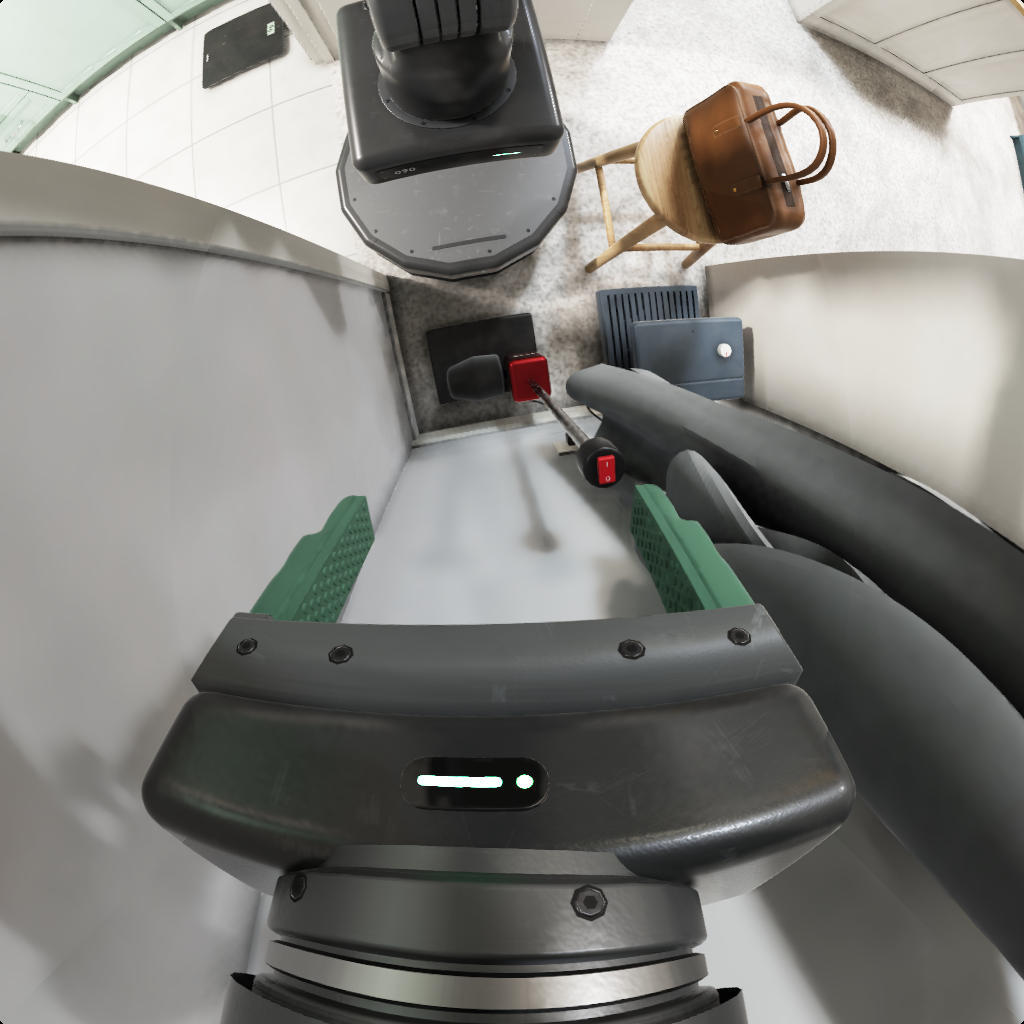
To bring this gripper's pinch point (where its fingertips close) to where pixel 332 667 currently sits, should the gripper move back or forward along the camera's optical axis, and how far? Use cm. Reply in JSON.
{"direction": "back", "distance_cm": 9.7}

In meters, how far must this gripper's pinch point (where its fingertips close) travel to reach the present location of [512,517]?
0.532

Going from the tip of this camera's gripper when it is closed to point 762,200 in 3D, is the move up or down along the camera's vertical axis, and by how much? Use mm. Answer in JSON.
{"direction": "up", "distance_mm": 500}

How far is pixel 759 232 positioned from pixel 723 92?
0.866 feet

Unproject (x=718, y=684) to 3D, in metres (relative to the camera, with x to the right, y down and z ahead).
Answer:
(0.033, 0.027, 0.060)

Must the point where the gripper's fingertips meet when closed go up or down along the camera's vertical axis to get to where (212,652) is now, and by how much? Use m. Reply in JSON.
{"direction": "down", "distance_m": 0.027}

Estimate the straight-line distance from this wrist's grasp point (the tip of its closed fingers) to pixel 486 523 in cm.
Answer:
52.9

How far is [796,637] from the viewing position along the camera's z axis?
0.661ft

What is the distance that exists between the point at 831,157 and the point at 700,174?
292mm

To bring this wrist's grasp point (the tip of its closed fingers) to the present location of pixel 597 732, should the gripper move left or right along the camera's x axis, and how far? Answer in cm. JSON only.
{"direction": "right", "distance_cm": 1.6}

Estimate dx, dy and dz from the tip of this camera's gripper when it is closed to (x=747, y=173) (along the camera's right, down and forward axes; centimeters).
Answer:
(38.7, -55.0, 31.8)

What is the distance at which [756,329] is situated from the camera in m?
0.942

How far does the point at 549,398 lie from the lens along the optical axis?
769mm

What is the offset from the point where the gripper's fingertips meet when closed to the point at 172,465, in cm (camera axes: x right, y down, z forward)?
(-23.9, -3.4, 8.2)

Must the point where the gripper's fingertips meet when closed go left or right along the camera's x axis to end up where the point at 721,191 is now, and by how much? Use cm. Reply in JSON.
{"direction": "right", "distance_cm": 37.5}

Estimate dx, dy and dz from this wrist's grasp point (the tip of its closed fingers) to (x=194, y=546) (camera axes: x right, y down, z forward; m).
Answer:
(-0.229, 0.025, 0.097)

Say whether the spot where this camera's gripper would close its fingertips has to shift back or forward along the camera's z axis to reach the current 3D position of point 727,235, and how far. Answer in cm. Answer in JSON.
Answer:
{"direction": "forward", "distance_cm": 46.7}

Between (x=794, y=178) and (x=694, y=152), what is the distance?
25.1cm

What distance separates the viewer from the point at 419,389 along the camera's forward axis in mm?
1201

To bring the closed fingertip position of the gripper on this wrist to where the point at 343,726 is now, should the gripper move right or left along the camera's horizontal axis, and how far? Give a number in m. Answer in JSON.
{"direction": "left", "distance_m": 0.020}
